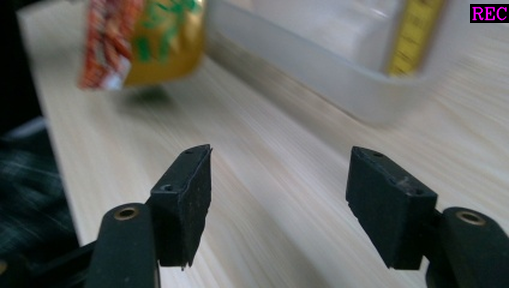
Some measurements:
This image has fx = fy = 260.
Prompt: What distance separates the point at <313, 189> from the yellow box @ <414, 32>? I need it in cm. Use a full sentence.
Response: The estimated distance from the yellow box @ <414, 32> to the point at <313, 189> is 10.8 cm.

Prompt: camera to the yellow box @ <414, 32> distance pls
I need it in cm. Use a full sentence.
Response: The range from the camera to the yellow box @ <414, 32> is 14.6 cm.

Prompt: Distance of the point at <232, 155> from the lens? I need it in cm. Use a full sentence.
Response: From where the picture was taken, the point at <232, 155> is about 19.0 cm away.

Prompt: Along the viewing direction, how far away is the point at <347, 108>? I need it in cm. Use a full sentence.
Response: The z-distance from the camera to the point at <347, 108> is 18.7 cm.

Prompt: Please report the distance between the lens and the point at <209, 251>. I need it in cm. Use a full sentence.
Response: Seen from the camera, the point at <209, 251> lies at a depth of 15.3 cm.

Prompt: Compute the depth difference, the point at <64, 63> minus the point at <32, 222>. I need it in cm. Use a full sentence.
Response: From the viewpoint, the point at <64, 63> is farther than the point at <32, 222> by approximately 3.9 cm.

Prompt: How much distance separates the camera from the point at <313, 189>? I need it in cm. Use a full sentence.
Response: Measured from the camera, the point at <313, 189> is 16.6 cm away.

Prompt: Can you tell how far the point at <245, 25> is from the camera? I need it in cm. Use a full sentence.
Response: Relative to the camera, the point at <245, 25> sits at a depth of 22.1 cm.

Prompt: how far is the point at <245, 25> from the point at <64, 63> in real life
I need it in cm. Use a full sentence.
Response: The real-world distance between the point at <64, 63> and the point at <245, 25> is approximately 22.6 cm.

